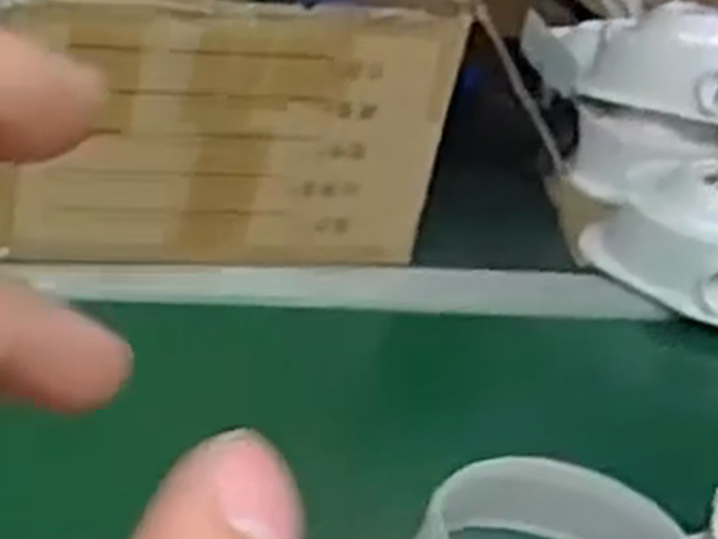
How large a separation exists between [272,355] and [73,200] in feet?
0.584

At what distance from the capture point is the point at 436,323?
0.838m

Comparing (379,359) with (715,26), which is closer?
(379,359)

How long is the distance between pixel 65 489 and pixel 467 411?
0.884ft

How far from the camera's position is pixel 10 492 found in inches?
29.43

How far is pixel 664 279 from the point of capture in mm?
841

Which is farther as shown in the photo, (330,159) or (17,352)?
(330,159)

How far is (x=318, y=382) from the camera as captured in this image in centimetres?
83.6

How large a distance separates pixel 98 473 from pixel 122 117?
0.754 ft

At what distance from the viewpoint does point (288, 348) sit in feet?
2.725

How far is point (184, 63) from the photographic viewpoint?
719mm

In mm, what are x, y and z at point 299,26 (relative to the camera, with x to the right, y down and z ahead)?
(-36, -139, 733)

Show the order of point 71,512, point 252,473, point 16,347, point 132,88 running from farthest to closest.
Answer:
1. point 71,512
2. point 132,88
3. point 16,347
4. point 252,473

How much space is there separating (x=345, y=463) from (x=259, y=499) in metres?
0.726

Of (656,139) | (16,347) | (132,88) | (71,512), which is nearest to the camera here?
(16,347)

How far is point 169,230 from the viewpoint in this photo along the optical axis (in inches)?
29.67

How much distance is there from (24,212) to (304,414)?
237 millimetres

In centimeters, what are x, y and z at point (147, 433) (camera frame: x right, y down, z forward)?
(-13.7, 10.6, 79.3)

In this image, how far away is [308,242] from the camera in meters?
0.795

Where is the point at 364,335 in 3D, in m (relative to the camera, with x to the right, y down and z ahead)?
(0.002, 0.044, 0.838)

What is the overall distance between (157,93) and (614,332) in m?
0.328

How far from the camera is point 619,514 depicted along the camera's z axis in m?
0.572

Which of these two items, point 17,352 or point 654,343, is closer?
point 17,352
